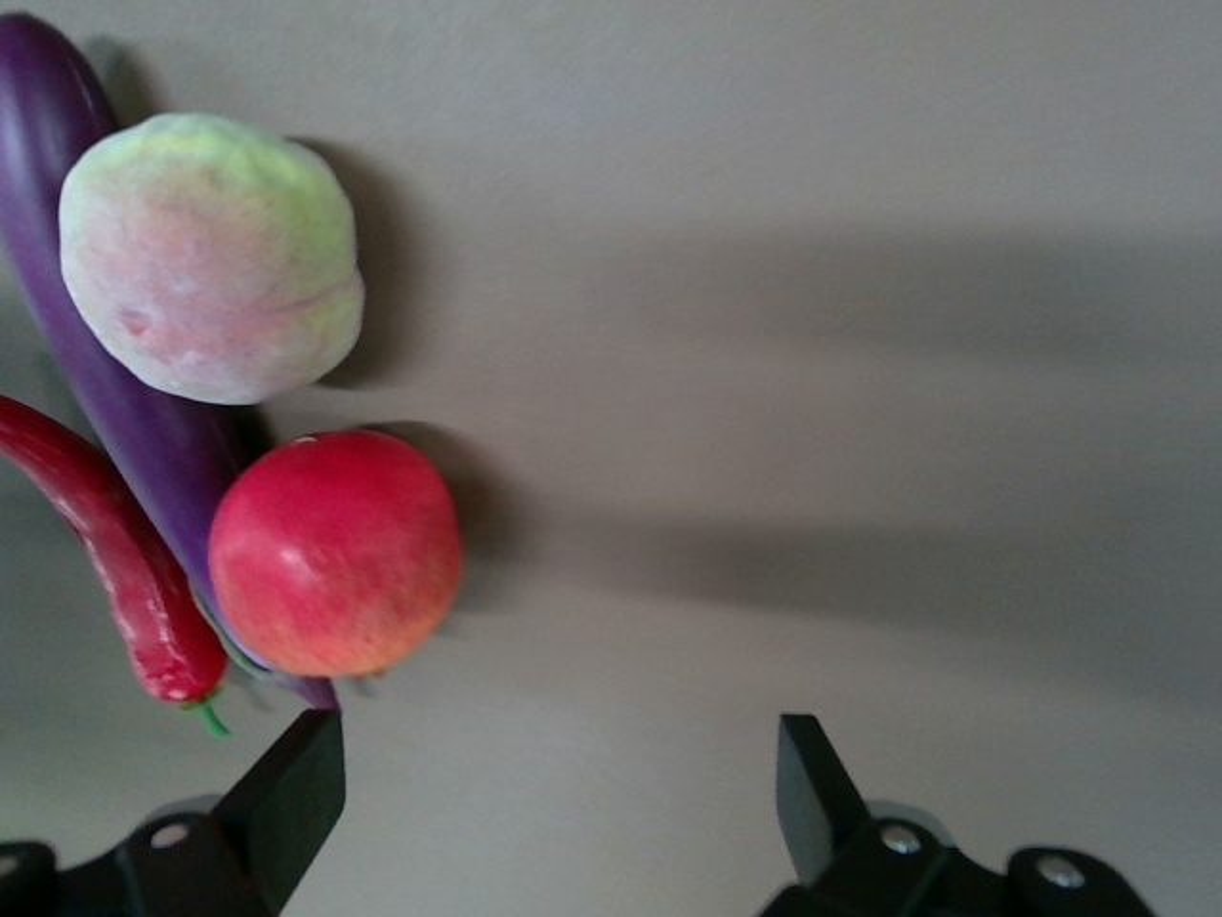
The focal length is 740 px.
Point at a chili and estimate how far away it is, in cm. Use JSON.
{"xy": [115, 554], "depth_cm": 28.1}
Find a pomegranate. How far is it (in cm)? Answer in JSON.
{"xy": [335, 553], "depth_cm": 21.1}
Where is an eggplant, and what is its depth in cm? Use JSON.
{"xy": [115, 383], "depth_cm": 23.0}
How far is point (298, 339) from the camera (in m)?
0.205
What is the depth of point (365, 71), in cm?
21.7
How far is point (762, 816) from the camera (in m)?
0.304
